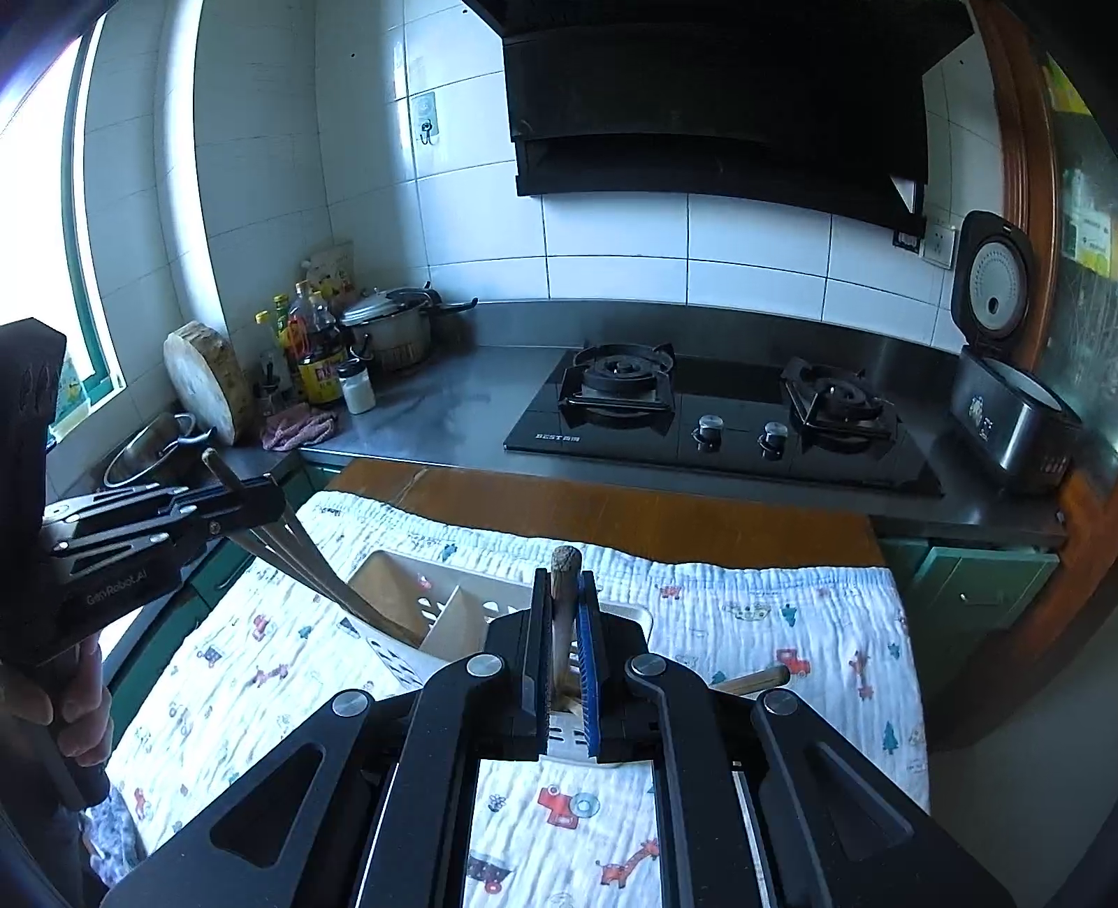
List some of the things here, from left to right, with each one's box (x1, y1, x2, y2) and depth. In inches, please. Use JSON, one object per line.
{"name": "patterned white cloth", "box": [108, 492, 929, 908], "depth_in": 14.5}
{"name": "round wooden cutting board", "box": [164, 321, 254, 444], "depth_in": 24.6}
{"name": "purple rag", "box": [261, 403, 337, 451], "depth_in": 30.3}
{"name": "sauce bottle", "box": [298, 291, 346, 404], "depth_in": 32.5}
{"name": "white seasoning jar", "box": [335, 359, 376, 415], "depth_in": 32.4}
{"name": "metal pot", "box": [339, 283, 477, 372], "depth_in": 36.3}
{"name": "white plastic basket", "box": [351, 550, 653, 681], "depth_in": 10.9}
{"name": "black gas stove", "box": [504, 344, 942, 496], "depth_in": 26.4}

